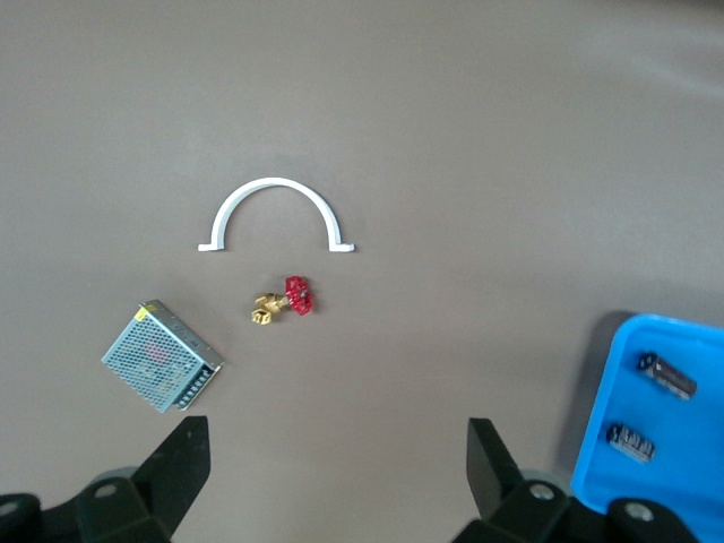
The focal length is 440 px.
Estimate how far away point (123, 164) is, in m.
0.585
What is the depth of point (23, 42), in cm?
57.9
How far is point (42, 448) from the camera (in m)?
0.650
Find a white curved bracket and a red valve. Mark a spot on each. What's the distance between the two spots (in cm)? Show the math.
White curved bracket: pixel (247, 189), depth: about 55.1 cm
Red valve: pixel (300, 296), depth: about 54.2 cm
Gap across the image: about 15.1 cm
Depth gap = 55.1 - 54.2 = 0.9 cm
Straight-line distance = sqrt(gap across the image^2 + depth gap^2) = sqrt(15.1^2 + 0.9^2) = 15.1 cm
